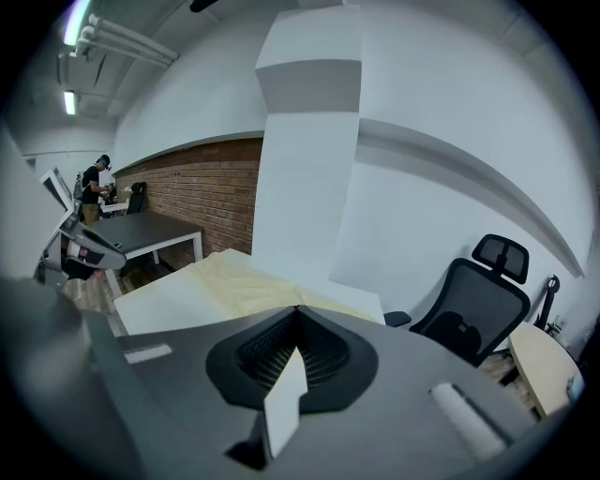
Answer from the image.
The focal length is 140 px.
- camera proximity the spot at (176, 162) vs the pants @ (233, 281): the pants @ (233, 281)
- camera proximity the spot at (368, 217) vs the spot at (197, 287): the spot at (197, 287)
- camera proximity the spot at (396, 139) vs the spot at (260, 124): the spot at (396, 139)
- camera proximity the spot at (259, 136) vs the spot at (319, 228): the spot at (319, 228)
- Euclidean the spot at (319, 228)–the pants @ (233, 281): 40 centimeters
